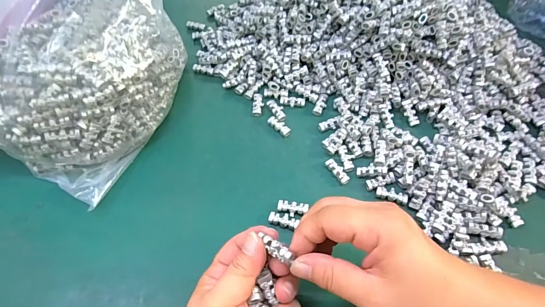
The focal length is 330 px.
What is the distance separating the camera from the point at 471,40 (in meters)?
0.38

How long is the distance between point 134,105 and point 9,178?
0.16m

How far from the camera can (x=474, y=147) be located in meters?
0.32

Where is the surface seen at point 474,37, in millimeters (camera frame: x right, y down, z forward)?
(230, -131, 379)

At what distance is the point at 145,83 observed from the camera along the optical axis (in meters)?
0.35

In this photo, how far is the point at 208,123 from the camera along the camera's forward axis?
0.40 metres

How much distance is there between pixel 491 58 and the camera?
37.0cm

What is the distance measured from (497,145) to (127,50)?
396mm

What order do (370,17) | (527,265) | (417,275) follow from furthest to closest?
1. (370,17)
2. (527,265)
3. (417,275)

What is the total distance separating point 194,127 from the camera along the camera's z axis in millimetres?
394

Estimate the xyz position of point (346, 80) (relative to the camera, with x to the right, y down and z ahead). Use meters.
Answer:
(0.088, -0.087, 0.397)

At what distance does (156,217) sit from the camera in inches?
13.05

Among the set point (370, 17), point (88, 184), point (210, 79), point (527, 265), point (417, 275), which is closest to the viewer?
point (417, 275)

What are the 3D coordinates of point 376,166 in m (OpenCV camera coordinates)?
(0.106, 0.013, 0.339)

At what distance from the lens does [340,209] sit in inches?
8.36

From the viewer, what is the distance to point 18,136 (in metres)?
0.31

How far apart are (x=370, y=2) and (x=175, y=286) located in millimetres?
366

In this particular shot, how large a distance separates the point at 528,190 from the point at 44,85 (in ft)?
1.53

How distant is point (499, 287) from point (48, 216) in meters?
0.39

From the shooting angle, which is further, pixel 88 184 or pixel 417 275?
pixel 88 184

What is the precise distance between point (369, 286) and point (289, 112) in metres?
0.24

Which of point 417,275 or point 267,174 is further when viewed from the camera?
point 267,174
